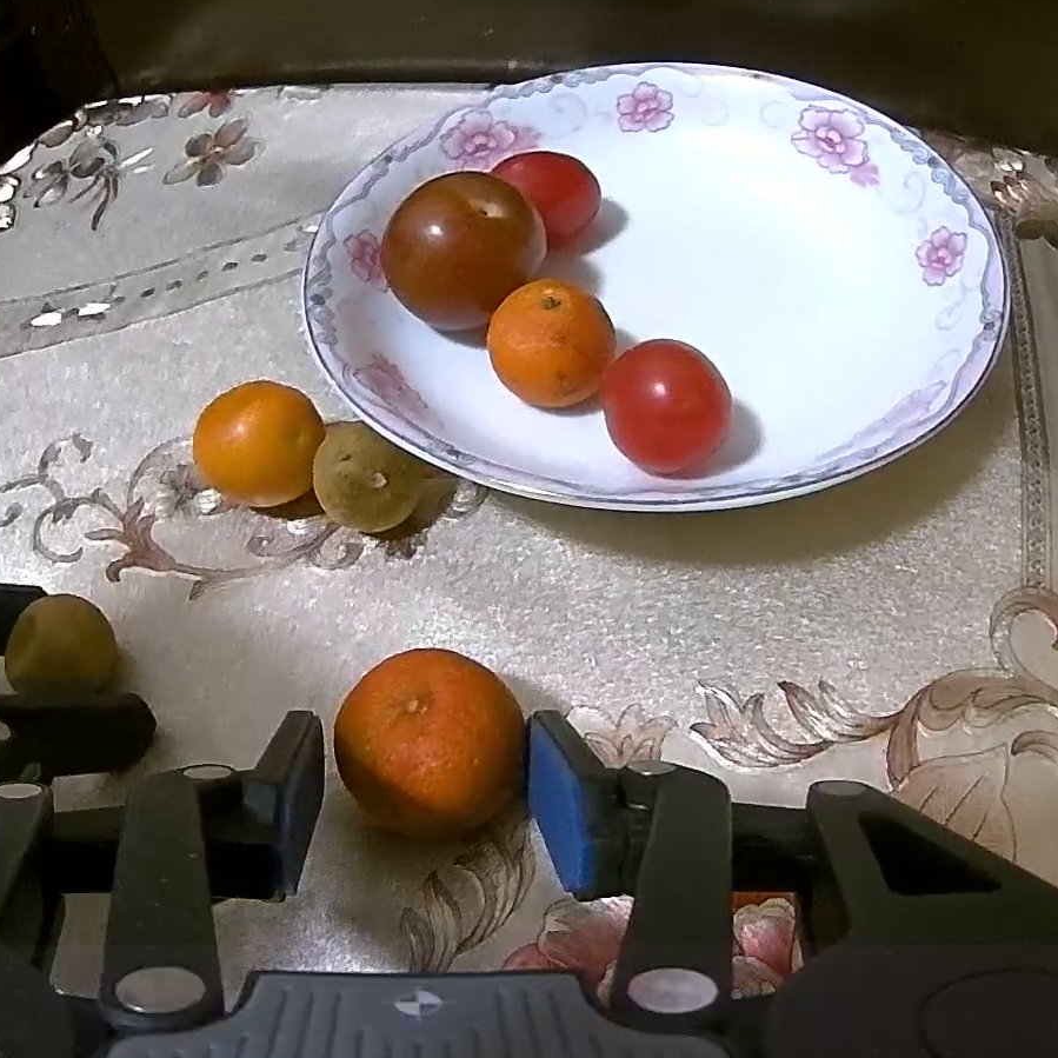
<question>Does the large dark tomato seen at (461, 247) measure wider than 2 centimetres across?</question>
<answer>yes</answer>
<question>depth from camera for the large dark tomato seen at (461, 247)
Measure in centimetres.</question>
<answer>approx. 20.3 centimetres</answer>
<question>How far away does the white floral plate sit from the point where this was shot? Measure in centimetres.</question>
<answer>approx. 22.8 centimetres</answer>
